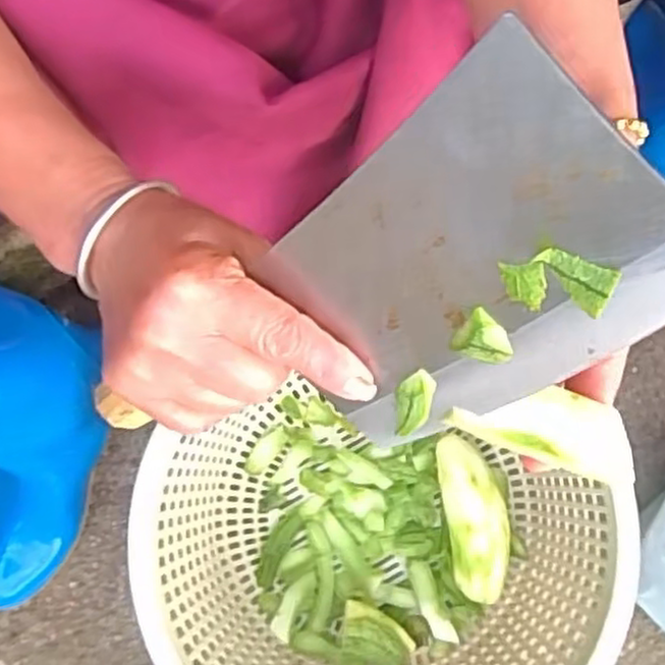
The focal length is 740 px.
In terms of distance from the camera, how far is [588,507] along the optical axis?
515 millimetres

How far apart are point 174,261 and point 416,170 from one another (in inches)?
3.80

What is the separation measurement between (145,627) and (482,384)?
309 millimetres

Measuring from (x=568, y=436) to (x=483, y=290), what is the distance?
0.250 feet

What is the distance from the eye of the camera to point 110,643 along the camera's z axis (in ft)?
1.98

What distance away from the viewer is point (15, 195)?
12.25 inches

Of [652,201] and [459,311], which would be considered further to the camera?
[459,311]

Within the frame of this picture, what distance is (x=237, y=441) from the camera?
1.951ft

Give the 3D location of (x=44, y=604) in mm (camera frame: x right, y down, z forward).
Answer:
(-232, 219, 610)

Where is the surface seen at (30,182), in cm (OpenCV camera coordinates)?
(-12.4, -6.1, 30.8)

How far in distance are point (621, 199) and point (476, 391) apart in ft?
0.32

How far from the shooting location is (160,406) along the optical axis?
0.30m

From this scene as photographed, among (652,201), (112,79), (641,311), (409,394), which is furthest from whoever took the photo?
(112,79)

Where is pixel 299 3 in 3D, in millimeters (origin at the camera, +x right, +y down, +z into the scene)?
(-17, -175, 393)

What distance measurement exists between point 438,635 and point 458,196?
1.449 feet

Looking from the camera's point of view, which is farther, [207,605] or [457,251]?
[207,605]

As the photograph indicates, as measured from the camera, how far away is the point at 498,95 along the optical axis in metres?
0.20

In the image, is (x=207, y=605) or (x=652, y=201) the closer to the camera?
(x=652, y=201)

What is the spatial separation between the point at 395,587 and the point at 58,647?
0.900 ft

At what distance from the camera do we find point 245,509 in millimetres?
597

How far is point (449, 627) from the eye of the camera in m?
0.57

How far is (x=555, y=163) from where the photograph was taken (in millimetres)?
208

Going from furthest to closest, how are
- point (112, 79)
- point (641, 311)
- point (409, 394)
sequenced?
point (112, 79), point (409, 394), point (641, 311)
